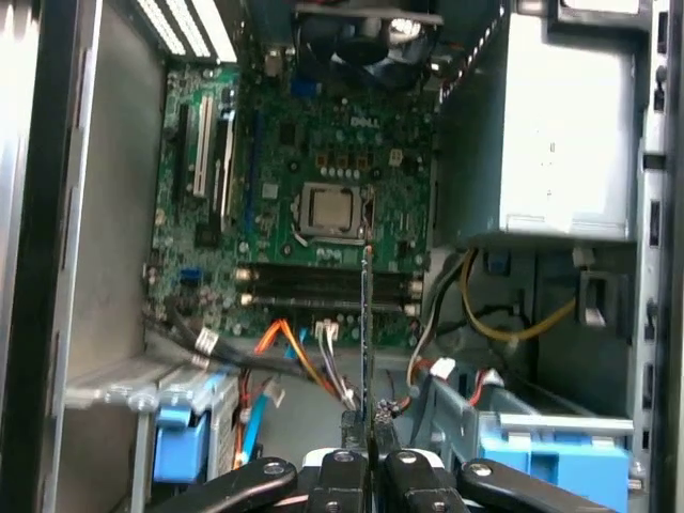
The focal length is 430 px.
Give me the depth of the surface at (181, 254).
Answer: 37.2 cm
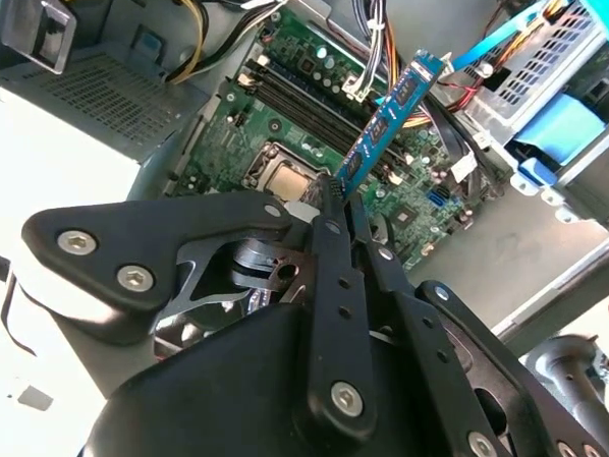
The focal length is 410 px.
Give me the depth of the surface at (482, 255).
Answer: 33.7 cm
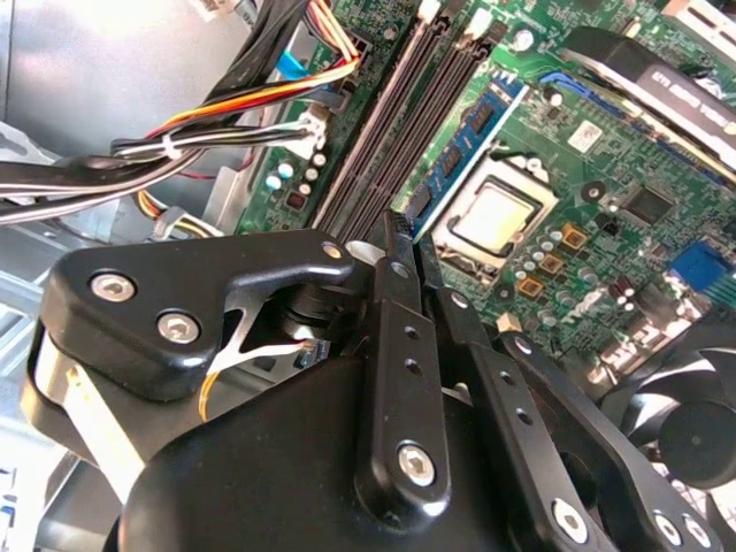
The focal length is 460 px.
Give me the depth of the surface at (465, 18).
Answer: 18.5 cm
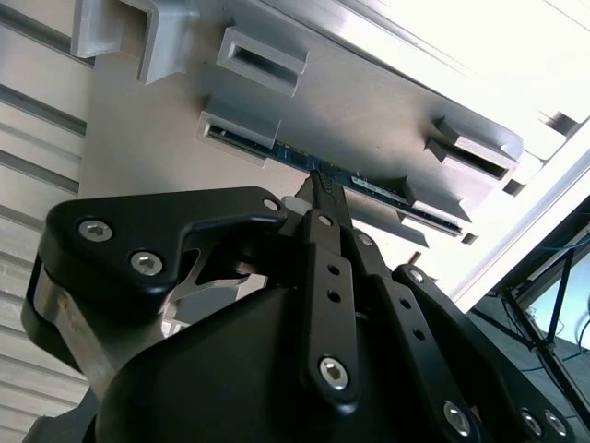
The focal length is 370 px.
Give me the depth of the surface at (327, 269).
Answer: 9.5 cm
